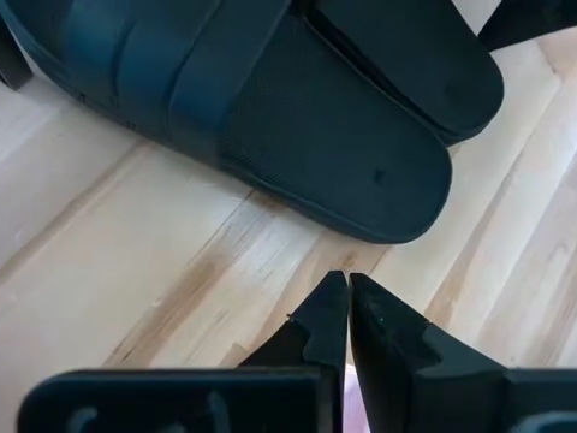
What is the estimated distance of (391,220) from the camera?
0.200 m

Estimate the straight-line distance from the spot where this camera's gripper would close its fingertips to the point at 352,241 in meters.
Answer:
0.118

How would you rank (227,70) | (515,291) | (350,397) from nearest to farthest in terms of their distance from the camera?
(227,70)
(350,397)
(515,291)

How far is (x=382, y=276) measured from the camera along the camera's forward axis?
0.230 meters

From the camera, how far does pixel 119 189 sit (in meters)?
0.184

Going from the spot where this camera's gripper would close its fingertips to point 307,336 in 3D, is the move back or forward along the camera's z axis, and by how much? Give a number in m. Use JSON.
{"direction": "back", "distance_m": 0.041}

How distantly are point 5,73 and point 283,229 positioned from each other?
0.442 feet

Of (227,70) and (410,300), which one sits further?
(410,300)

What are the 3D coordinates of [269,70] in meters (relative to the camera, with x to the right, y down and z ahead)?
(-0.008, -0.068, 0.184)

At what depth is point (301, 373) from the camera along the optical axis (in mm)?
35

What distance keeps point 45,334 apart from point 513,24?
0.292 m

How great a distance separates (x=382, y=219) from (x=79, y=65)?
147mm

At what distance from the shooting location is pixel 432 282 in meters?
0.242

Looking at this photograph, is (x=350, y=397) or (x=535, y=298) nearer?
(x=350, y=397)

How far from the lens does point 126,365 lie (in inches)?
7.10

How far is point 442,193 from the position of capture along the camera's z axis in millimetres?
212

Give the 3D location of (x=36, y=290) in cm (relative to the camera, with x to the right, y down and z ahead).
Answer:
(-10.7, 3.1, 17.0)

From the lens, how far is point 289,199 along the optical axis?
18.6cm

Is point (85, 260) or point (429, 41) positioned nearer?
point (85, 260)

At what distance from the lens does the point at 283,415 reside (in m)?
0.035

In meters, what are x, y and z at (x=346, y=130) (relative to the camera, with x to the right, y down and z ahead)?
(0.030, -0.044, 0.197)

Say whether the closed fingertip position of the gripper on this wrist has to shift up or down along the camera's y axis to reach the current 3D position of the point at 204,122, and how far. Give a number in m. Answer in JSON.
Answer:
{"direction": "up", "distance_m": 0.055}

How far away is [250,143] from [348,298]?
0.109m

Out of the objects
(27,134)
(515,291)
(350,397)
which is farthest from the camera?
(515,291)

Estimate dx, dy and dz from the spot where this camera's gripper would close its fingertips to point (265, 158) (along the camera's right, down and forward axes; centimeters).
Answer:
(-2.7, -4.7, 7.2)

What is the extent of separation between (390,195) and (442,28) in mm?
109

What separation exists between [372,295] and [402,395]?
1.10 inches
